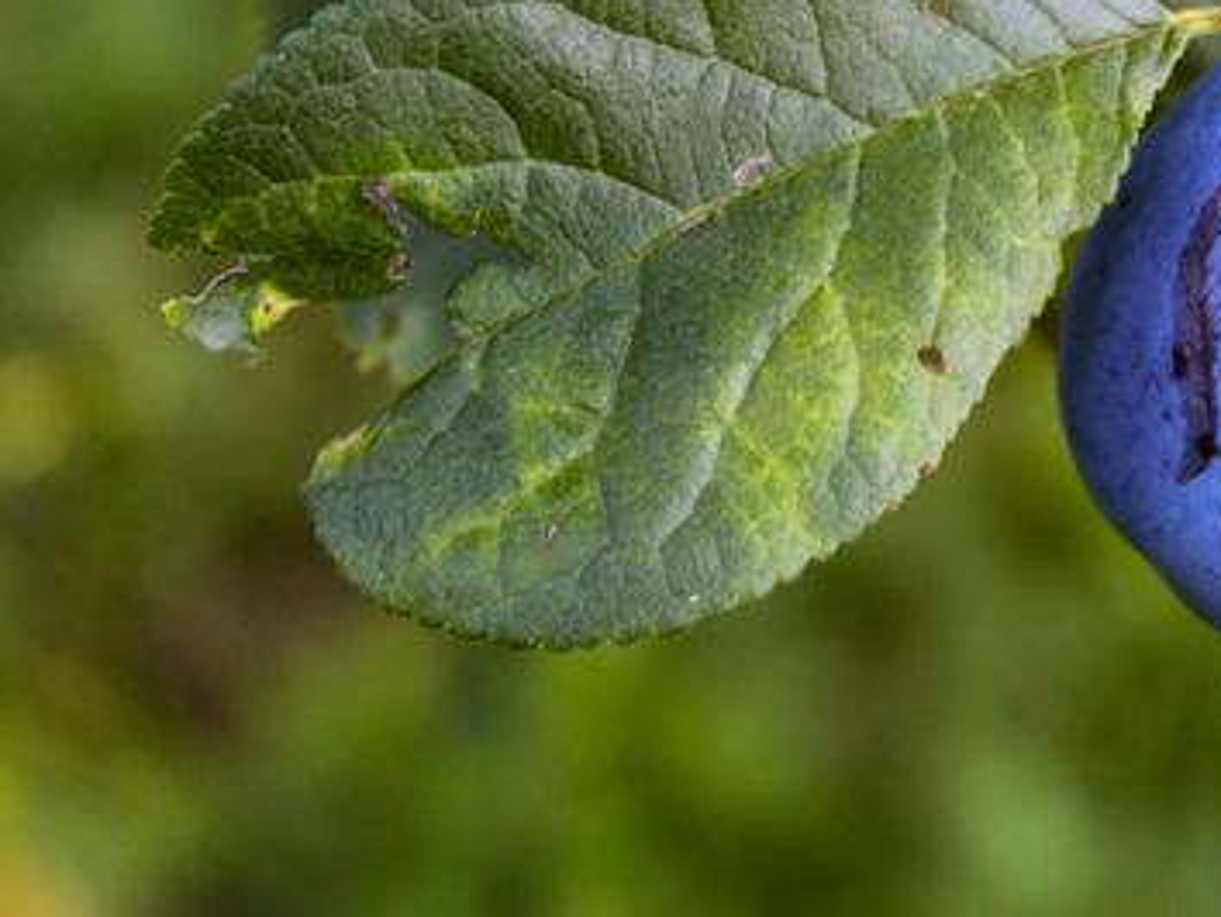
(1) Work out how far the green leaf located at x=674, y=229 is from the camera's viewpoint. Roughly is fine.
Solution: 9 inches.
